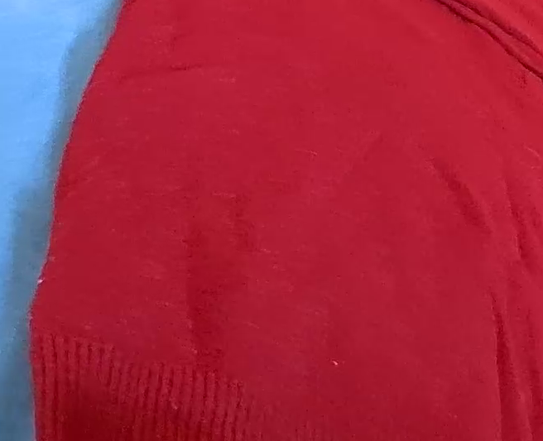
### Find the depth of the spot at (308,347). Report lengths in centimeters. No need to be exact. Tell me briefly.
Measured from the camera, the spot at (308,347) is 18 centimeters away.

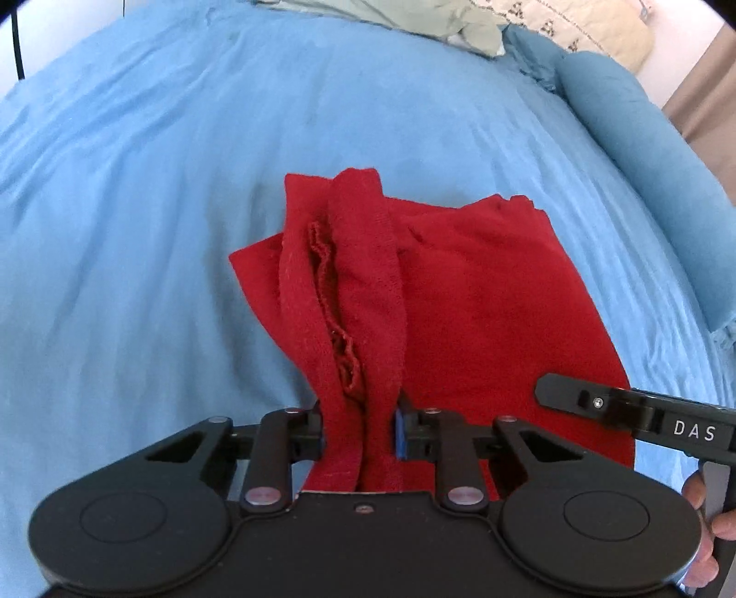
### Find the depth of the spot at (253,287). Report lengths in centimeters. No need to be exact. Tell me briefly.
Measured from the camera, the spot at (253,287) is 17 centimeters away.

